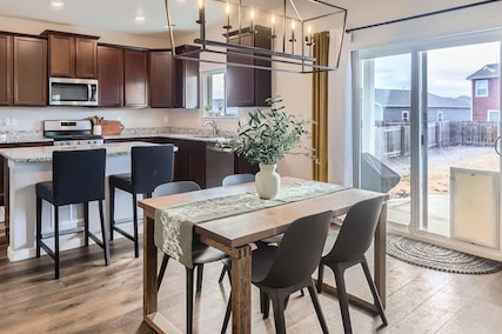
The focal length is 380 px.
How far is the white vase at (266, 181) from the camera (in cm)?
242.2
